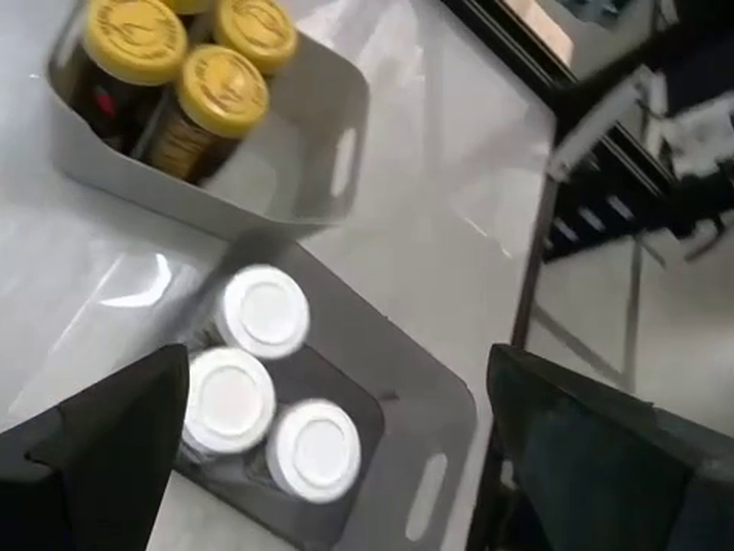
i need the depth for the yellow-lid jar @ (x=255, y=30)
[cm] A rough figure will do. About 28 cm.
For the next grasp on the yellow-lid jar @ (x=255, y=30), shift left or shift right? Left.
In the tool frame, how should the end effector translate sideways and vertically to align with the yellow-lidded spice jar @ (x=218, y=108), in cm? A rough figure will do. Left: 5 cm, up: 5 cm.
